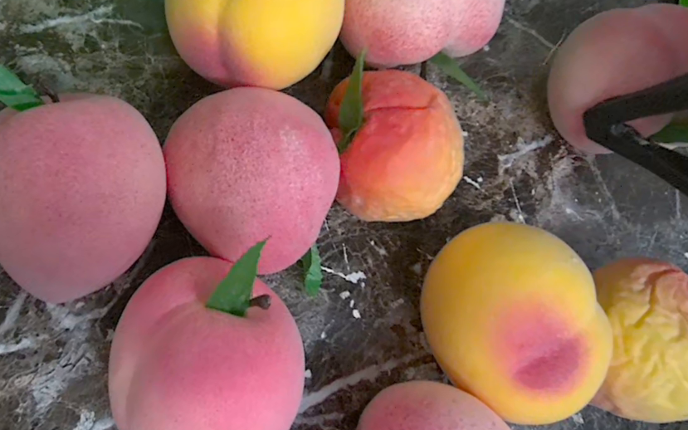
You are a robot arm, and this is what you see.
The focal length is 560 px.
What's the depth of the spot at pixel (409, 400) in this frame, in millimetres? 251 millimetres
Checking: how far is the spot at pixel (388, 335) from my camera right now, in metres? 0.306 metres
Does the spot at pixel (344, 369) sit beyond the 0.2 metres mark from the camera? yes
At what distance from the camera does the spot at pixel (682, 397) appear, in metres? 0.295 metres
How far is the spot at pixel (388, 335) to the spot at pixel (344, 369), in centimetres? 3.0 centimetres
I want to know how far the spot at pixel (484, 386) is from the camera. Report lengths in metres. 0.260 metres
